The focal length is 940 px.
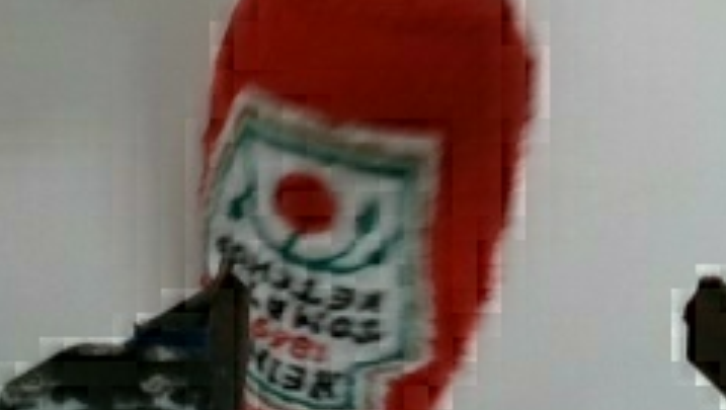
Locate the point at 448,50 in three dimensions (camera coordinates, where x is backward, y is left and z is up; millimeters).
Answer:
(-196, -18, 32)

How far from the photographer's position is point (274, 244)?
0.206m

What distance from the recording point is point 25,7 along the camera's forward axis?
22.5 centimetres

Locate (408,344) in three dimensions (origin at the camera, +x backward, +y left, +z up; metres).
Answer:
(-0.212, -0.010, -0.031)

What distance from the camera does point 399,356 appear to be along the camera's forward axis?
0.698 feet

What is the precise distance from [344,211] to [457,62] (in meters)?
0.040

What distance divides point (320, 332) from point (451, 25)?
7.3cm

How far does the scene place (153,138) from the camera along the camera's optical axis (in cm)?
23.7

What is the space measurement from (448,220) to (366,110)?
30 millimetres

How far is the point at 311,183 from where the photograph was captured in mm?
202

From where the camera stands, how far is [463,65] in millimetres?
197

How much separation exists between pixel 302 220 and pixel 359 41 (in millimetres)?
41

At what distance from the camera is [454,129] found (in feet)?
0.654

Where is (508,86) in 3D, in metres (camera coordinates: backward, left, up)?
(-0.199, -0.031, 0.025)

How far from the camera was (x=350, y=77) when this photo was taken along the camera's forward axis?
196 millimetres

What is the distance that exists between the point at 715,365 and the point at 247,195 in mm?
98

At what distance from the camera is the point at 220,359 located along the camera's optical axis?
0.128m
